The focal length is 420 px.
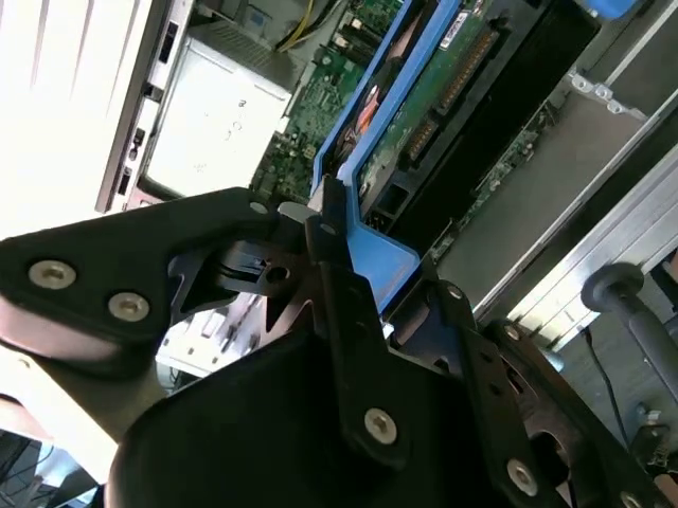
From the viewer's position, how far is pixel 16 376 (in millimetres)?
67

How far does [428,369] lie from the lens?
93mm

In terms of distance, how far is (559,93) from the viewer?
429 millimetres

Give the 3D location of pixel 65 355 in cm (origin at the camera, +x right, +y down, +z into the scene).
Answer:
(-4.3, 1.6, 6.5)

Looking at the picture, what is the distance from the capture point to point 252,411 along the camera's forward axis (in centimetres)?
6.6

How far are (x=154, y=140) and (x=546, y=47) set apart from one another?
28.1 cm

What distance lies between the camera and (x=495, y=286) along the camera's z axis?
1.237 ft

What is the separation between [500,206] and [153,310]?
0.45 metres

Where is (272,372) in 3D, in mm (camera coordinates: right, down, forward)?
(-11, 22, 74)

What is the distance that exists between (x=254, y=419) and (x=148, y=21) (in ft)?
0.93

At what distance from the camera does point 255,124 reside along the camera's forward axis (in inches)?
12.29

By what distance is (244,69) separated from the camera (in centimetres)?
29.2

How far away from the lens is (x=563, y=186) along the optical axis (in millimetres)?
367

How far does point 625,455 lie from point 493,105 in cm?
9.7

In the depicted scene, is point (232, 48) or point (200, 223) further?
point (232, 48)

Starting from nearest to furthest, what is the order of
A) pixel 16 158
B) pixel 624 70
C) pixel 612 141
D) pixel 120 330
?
1. pixel 120 330
2. pixel 612 141
3. pixel 624 70
4. pixel 16 158

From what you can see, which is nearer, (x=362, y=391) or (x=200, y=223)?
(x=362, y=391)

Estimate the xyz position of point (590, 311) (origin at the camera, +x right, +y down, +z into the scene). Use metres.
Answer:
(0.229, 0.055, 0.377)

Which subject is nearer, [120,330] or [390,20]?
[120,330]

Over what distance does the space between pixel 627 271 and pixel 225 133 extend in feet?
1.14

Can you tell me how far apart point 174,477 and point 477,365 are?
6.6cm

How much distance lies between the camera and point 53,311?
0.06m

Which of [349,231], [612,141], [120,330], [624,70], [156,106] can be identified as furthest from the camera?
[624,70]
